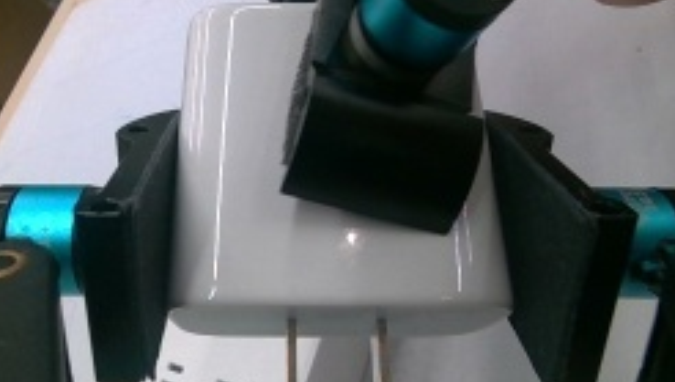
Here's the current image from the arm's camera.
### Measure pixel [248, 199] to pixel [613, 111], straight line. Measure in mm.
Around 168 millimeters.

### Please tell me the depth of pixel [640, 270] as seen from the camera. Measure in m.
Around 0.084 meters.

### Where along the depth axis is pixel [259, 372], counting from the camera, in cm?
Around 19.5 centimeters.

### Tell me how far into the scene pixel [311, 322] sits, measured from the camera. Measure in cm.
Around 9.3 centimeters.

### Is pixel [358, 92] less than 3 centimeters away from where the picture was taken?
No.

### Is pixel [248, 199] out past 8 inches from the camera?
No.

